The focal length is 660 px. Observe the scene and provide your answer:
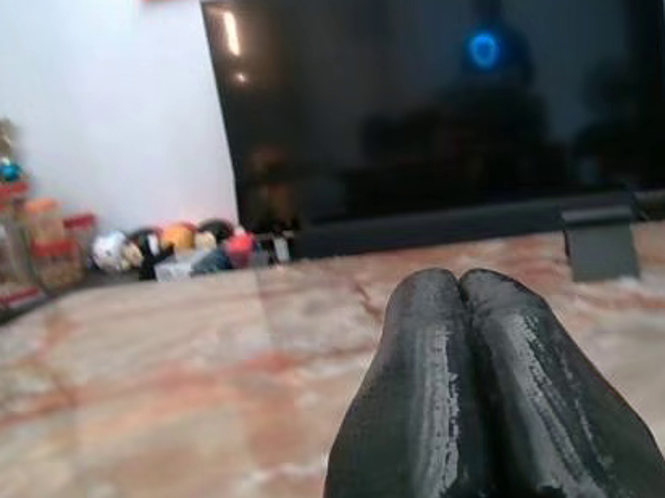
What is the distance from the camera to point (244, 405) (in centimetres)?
50.7

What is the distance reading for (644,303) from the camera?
21.50 inches

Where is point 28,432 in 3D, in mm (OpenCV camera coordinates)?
(-236, 143, 543)

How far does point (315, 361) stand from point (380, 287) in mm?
199

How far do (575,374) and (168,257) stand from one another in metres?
1.588

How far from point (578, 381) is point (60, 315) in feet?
3.077

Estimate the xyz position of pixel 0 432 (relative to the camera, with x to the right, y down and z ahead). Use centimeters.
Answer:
(-26.2, 14.5, 55.5)

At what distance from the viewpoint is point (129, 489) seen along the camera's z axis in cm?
42.2

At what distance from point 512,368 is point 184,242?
1807 millimetres

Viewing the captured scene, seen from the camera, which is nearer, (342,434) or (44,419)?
(342,434)

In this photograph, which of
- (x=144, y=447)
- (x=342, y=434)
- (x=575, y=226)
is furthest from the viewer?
(x=575, y=226)

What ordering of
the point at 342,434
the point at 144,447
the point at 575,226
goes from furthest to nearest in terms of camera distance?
the point at 575,226 → the point at 144,447 → the point at 342,434

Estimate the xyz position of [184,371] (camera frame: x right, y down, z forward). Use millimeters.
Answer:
(-130, 108, 603)

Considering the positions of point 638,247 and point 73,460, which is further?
point 638,247

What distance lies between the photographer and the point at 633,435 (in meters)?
0.064

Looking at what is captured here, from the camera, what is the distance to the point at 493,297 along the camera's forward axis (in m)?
0.085

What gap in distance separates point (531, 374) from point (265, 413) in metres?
0.438

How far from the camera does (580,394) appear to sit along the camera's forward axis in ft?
0.217

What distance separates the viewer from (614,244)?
0.637m

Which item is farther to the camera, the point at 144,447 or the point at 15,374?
the point at 15,374

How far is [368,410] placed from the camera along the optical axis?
6.9 cm

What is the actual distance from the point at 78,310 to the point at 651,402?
2.464ft

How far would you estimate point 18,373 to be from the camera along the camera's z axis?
0.697 meters
